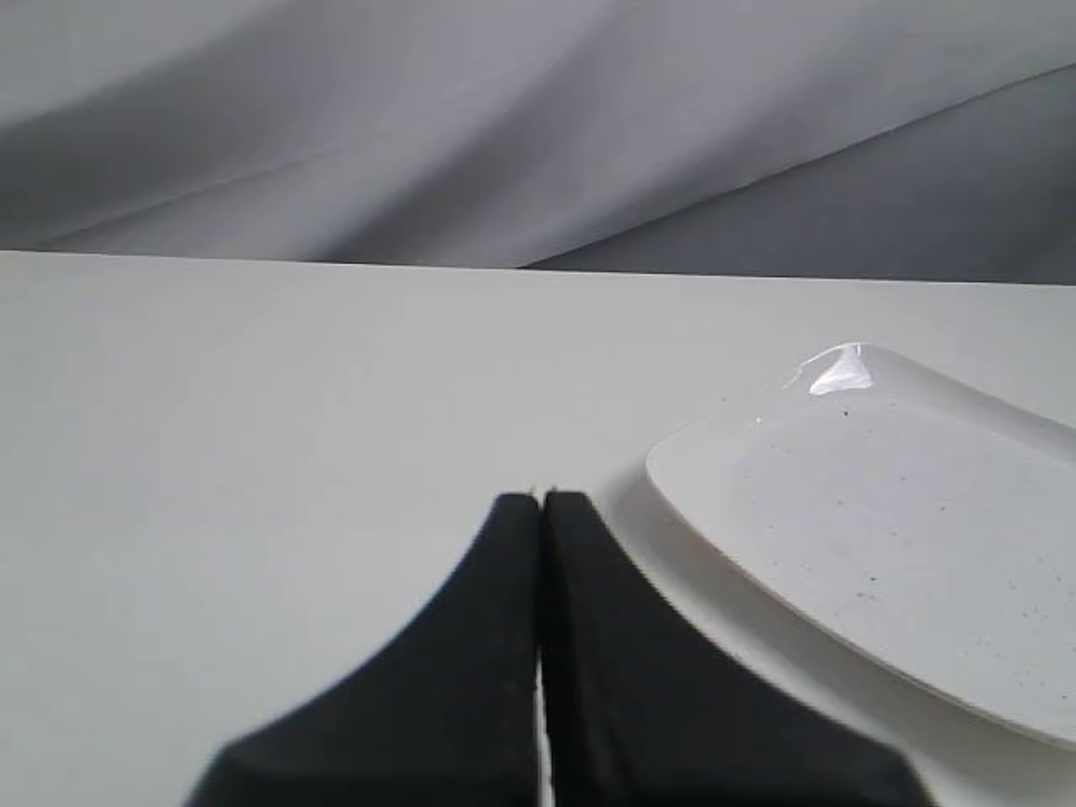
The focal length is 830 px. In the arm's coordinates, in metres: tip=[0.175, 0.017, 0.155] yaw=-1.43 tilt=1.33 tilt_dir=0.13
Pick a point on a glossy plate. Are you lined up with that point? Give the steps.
Glossy plate: pixel (891, 540)
Going straight down, the gripper lands: below the picture
Offset right in the picture ≈ 0.154 m
Offset up in the picture ≈ 0.167 m
Picture right, in the arm's axes = (cos(yaw), sin(yaw)) = (cos(-1.43), sin(-1.43)) = (0.140, -0.990)
Picture up, in the arm's axes = (-sin(yaw), cos(yaw)) = (0.990, 0.140)
Move = offset right × picture right + offset up × picture up = 0.154 × (0.140, -0.990) + 0.167 × (0.990, 0.140) = (0.187, -0.129) m
Goal = tip + move = (0.175, 0.017) + (0.187, -0.129) = (0.362, -0.112) m
Distance to move = √(0.187² + (-0.129)²) = 0.227 m
Lined up (within 0.02 m)? 0.227 ≥ 0.02, so no
